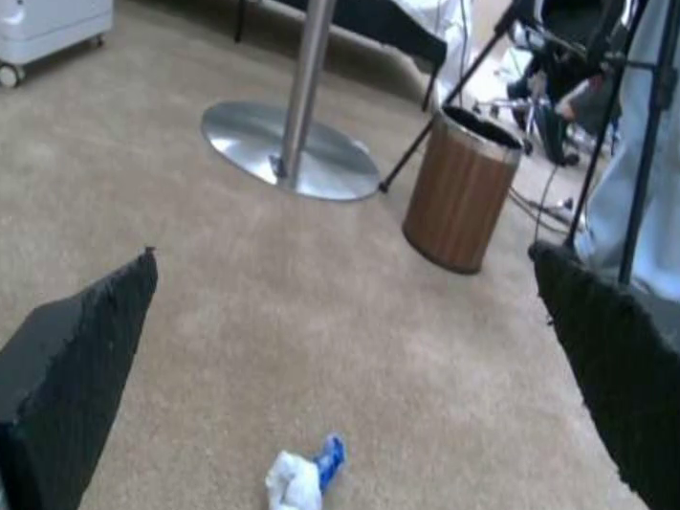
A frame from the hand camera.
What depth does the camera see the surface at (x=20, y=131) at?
95.3 centimeters
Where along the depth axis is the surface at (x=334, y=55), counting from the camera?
261.1 centimeters
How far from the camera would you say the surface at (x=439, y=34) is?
223.3 centimeters
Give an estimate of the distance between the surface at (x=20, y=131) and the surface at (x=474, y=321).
102.5 centimeters
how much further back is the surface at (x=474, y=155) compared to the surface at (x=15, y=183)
23.4 centimeters
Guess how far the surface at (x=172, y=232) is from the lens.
87.4 centimeters
